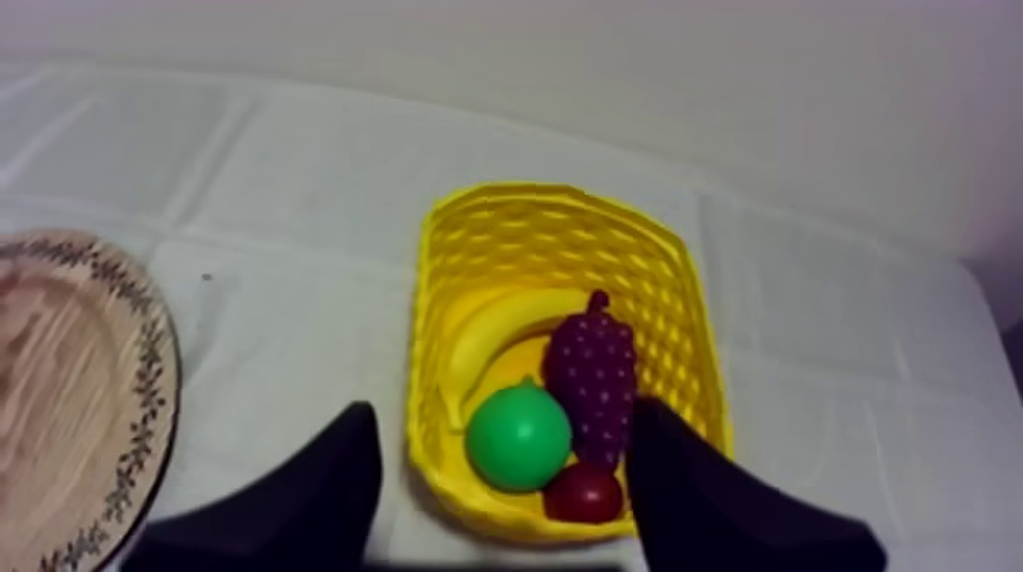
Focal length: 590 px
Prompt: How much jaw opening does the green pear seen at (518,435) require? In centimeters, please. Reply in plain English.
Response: The physical width of the green pear seen at (518,435) comes out to 6.2cm.

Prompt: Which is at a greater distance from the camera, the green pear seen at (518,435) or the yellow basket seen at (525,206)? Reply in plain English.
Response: Of the green pear seen at (518,435) and the yellow basket seen at (525,206), the camera is farther from the yellow basket.

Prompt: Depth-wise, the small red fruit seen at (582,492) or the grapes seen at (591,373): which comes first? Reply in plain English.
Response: Between the small red fruit seen at (582,492) and the grapes seen at (591,373), the lens is nearest to the small red fruit.

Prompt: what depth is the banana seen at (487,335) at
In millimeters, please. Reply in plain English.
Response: The distance from the camera to the banana seen at (487,335) is 384mm.

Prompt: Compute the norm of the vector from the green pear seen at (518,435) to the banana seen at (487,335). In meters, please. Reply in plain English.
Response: The real-world distance between the green pear seen at (518,435) and the banana seen at (487,335) is approximately 0.083m.

